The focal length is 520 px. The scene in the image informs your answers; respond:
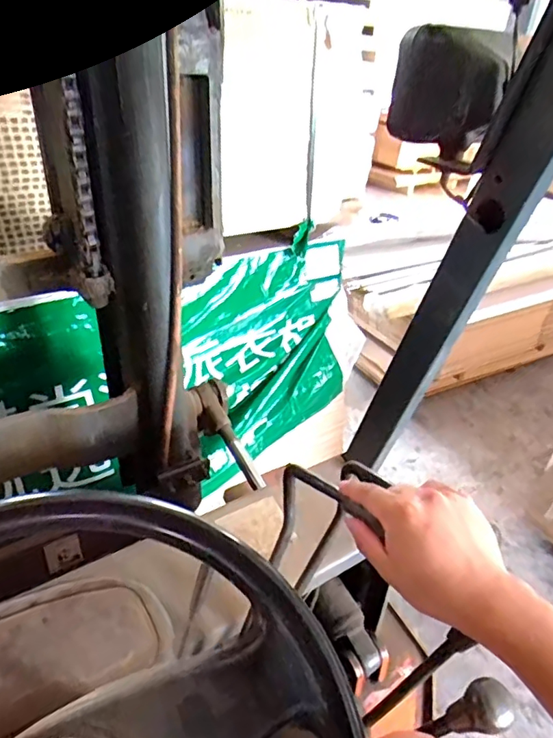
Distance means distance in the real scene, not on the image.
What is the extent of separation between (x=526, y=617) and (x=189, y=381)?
1.479 meters

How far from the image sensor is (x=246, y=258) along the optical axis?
1.732 meters

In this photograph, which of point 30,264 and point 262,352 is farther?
point 262,352

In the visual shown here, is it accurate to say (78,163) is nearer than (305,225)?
Yes

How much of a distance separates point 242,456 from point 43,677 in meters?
0.752

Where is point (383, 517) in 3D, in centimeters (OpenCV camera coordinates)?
(8.5, 11.8, 41.4)

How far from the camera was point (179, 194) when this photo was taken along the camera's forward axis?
0.860 meters

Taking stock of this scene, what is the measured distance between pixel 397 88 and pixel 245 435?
156.0cm

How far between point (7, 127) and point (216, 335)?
2.701ft

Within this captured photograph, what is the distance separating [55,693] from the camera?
0.474 metres

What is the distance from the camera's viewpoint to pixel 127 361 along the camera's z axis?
1076 millimetres

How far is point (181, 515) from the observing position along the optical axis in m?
0.348

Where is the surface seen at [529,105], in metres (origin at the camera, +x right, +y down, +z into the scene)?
(0.238, -0.248, 0.493)

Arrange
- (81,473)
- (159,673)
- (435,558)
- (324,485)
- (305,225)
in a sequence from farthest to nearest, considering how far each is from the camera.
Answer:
(305,225), (81,473), (324,485), (435,558), (159,673)

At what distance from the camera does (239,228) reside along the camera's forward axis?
202.1cm

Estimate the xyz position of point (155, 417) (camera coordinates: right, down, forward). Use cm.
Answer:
(-24.9, 10.1, 108.1)

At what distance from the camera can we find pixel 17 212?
1.312 metres

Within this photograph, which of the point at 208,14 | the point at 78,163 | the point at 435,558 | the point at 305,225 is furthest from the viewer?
the point at 305,225

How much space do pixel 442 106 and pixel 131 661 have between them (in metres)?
0.626

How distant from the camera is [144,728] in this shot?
1.026ft

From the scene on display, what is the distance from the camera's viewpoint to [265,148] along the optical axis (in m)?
1.785

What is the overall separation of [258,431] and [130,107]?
1436 mm

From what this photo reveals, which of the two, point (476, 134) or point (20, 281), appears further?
point (20, 281)
